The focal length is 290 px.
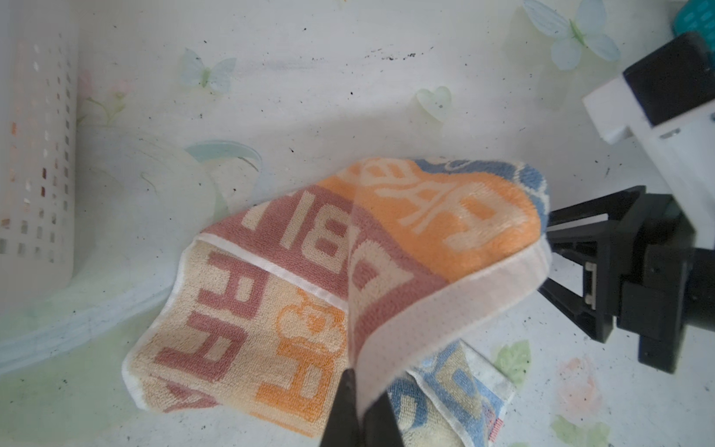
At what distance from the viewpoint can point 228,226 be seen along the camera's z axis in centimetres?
20.7

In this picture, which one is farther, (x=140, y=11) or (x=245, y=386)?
(x=140, y=11)

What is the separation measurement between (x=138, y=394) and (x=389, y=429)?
7.36 inches

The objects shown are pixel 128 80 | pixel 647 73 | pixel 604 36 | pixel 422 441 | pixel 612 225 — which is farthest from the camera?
pixel 604 36

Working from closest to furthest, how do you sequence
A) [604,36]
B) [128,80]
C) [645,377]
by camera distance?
[128,80], [645,377], [604,36]

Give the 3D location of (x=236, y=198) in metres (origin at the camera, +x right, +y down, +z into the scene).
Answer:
(-0.092, -0.018, 0.226)

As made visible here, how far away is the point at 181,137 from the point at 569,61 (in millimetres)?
373

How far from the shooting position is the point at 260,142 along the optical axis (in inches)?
9.25

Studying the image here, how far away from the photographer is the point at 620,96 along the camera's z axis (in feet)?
0.49

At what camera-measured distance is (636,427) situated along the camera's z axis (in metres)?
0.24

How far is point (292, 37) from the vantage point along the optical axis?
25.5 cm

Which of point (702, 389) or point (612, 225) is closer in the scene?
point (612, 225)

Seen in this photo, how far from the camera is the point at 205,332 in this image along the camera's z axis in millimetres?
199

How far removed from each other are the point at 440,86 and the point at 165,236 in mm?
256

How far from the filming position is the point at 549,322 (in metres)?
0.25

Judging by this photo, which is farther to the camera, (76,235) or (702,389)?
(702,389)

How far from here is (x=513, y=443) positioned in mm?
225

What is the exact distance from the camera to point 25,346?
0.625 feet

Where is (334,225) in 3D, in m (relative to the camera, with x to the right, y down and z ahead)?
(-0.017, 0.001, 0.219)

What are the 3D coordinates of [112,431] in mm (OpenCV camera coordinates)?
(-155, 123, 190)

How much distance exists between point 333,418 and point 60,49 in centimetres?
26.8

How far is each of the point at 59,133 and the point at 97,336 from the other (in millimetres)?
123

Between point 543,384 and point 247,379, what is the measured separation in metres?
0.23
